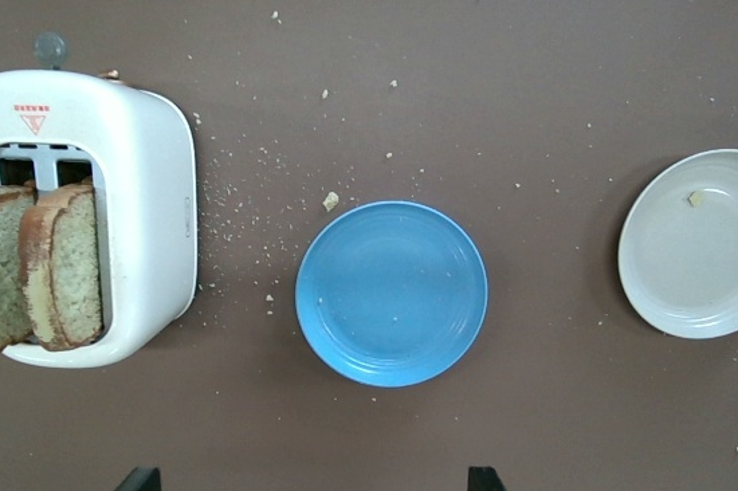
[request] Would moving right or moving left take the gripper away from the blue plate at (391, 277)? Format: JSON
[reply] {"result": "left"}
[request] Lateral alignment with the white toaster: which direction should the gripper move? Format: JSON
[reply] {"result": "left"}
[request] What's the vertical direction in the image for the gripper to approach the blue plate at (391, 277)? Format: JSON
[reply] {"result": "up"}
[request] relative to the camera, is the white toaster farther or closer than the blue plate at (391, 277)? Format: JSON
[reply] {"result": "closer"}
